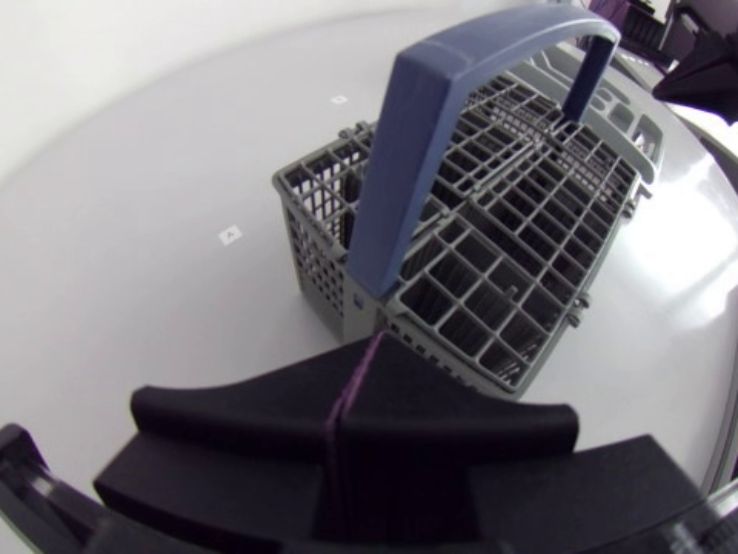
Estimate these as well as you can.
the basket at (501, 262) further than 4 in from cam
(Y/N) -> Y
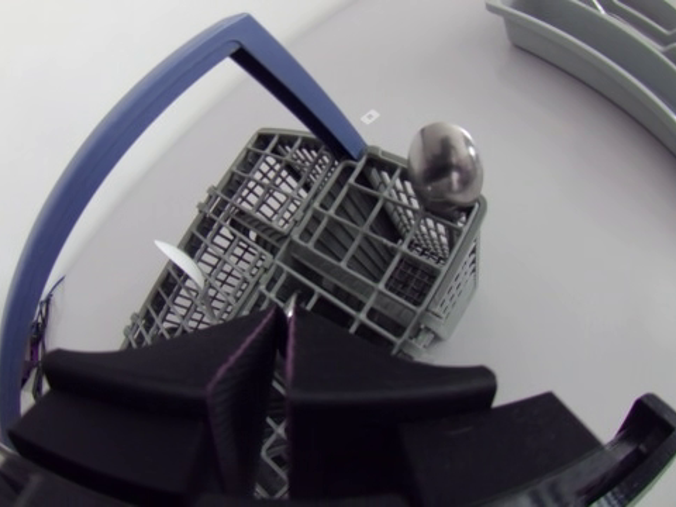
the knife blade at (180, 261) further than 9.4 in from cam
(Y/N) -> N
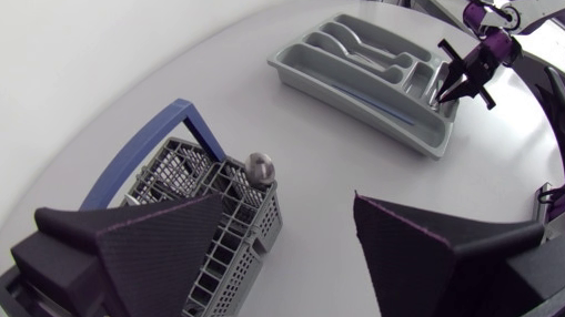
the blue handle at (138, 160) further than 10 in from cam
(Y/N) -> N
